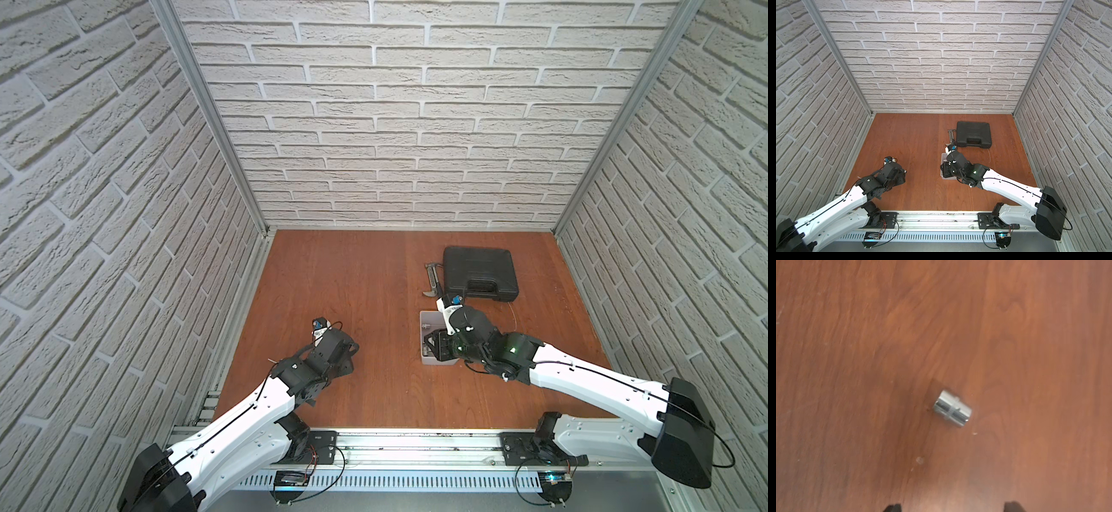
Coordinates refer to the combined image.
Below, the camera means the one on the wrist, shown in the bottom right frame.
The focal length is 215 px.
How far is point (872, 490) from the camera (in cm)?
14.4
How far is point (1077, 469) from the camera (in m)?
0.184
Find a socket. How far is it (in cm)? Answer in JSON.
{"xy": [953, 408], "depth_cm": 14.5}
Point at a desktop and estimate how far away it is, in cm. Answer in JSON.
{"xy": [784, 356], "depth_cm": 14.0}
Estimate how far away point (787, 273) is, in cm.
14.5
